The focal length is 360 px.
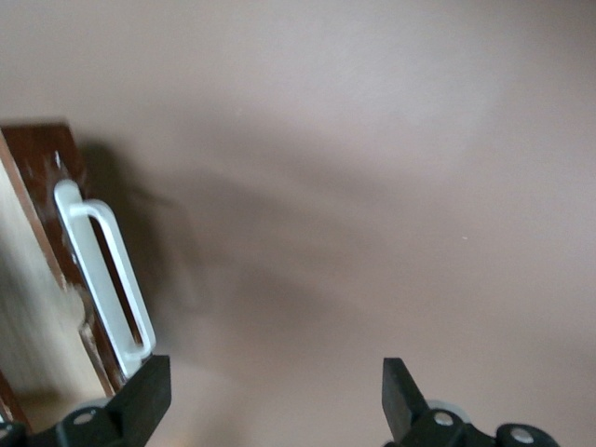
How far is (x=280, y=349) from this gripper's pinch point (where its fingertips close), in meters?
0.423

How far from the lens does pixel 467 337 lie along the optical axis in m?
0.528

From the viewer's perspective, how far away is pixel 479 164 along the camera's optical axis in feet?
1.449

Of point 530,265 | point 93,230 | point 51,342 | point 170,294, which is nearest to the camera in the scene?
point 93,230

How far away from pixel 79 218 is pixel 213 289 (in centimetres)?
22.9

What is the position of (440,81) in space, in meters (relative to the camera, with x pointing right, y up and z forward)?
(0.161, 0.170, 0.413)

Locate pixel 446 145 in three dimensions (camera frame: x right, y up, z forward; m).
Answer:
(0.177, 0.101, 0.437)

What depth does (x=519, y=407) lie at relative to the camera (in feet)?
1.853

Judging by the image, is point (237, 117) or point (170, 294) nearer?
point (237, 117)

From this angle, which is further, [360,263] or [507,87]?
[360,263]

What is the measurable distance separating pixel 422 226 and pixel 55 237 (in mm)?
410

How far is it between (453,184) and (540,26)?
0.188m

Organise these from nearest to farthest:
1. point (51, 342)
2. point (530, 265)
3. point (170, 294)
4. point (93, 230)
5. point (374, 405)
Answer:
point (93, 230)
point (51, 342)
point (530, 265)
point (170, 294)
point (374, 405)

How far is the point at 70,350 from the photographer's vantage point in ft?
1.329

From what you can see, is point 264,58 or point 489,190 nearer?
point 264,58

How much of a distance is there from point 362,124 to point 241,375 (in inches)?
16.96

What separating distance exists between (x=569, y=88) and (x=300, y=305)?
1.402 feet

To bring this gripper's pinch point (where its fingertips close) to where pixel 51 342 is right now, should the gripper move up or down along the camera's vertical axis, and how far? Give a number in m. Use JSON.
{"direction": "down", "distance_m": 0.074}

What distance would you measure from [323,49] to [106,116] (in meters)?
0.283

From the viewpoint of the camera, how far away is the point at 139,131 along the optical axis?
45.9 cm

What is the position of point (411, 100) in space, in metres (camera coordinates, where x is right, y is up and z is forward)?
(0.130, 0.151, 0.423)

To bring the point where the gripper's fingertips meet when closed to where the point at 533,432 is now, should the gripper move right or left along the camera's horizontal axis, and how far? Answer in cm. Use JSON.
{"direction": "right", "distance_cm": 7.2}

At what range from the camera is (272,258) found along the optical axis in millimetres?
510

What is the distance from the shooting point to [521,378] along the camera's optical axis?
54.6cm

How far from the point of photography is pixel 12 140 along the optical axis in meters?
0.299

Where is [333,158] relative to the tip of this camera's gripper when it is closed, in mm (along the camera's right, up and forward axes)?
(54, 140, 289)

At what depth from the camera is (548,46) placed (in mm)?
393
